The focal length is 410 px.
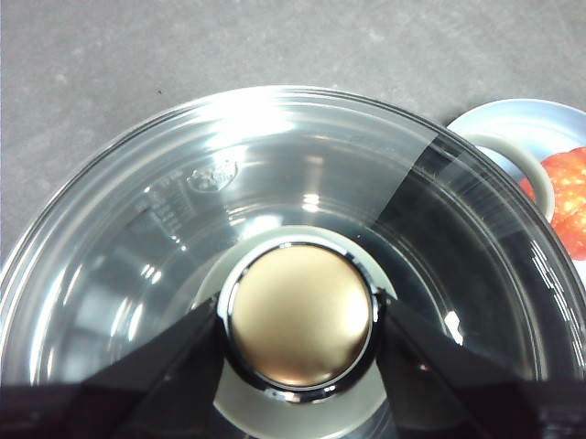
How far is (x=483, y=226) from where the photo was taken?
185 millimetres

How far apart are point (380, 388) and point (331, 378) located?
21 millimetres

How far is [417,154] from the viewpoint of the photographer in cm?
19.5

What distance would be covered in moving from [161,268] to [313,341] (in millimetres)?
128

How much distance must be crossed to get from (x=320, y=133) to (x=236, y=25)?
10.09 inches

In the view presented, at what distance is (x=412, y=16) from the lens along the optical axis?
0.41 m

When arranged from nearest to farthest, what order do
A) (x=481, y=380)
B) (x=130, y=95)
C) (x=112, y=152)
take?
(x=481, y=380), (x=112, y=152), (x=130, y=95)

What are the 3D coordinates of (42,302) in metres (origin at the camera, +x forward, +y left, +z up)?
(0.175, 0.108, -0.035)

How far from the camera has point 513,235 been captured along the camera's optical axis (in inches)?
7.04

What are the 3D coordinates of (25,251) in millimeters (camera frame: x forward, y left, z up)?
(172, 113, -13)

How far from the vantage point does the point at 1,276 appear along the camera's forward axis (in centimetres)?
16.7

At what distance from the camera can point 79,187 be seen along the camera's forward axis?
183 mm

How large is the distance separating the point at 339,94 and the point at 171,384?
0.511ft

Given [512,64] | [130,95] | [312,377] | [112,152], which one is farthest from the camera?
[512,64]

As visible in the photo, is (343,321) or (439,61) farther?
(439,61)

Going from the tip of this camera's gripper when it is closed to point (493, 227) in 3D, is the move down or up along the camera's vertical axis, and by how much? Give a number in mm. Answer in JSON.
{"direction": "up", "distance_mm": 26}

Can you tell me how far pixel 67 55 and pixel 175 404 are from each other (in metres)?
0.41

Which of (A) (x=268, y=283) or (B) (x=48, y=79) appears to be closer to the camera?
(A) (x=268, y=283)

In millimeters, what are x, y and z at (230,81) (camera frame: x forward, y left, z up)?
(376, 63, 125)

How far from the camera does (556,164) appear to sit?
0.29 meters

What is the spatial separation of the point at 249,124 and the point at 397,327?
134 mm

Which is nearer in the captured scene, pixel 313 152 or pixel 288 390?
pixel 288 390

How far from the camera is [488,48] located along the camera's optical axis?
15.75 inches

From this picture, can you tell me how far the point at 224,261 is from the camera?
0.14m

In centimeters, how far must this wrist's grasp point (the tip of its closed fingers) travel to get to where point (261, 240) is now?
2.7

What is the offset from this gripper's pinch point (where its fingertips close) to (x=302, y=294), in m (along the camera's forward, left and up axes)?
(-0.013, 0.000, 0.010)

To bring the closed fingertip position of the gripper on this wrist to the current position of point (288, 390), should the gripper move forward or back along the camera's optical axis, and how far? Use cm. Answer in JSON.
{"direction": "back", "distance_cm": 1.9}
